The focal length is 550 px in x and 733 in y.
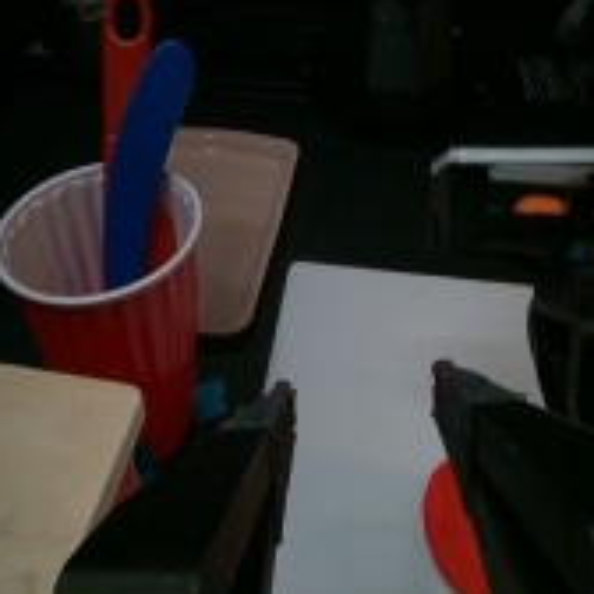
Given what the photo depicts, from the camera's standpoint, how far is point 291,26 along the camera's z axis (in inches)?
27.11

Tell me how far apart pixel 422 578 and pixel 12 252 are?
233 mm

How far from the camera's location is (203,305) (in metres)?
0.40

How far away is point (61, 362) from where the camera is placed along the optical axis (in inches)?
10.71

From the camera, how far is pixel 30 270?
288 millimetres

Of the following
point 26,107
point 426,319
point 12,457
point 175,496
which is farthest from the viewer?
point 26,107

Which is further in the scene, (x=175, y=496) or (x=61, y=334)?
(x=61, y=334)

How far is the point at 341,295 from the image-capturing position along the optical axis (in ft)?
1.33

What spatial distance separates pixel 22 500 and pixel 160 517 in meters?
0.13

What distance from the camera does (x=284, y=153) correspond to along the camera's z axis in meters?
0.52

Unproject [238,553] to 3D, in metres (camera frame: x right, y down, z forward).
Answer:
(-0.009, 0.031, 0.091)

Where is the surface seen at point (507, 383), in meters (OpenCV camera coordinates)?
(0.137, 0.042, 0.348)

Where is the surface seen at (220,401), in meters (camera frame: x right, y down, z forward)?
(-0.047, 0.049, 0.351)

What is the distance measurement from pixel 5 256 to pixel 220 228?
0.21 metres

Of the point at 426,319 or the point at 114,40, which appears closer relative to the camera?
the point at 114,40

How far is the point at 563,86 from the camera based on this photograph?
58.0cm

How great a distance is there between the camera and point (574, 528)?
0.07m

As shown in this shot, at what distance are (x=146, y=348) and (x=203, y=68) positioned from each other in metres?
0.41

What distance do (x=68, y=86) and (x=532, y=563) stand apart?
0.63 meters

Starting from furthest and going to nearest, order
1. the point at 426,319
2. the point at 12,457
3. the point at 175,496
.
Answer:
the point at 426,319
the point at 12,457
the point at 175,496

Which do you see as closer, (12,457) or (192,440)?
(12,457)

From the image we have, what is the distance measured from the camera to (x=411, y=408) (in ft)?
1.11

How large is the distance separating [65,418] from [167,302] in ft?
0.23
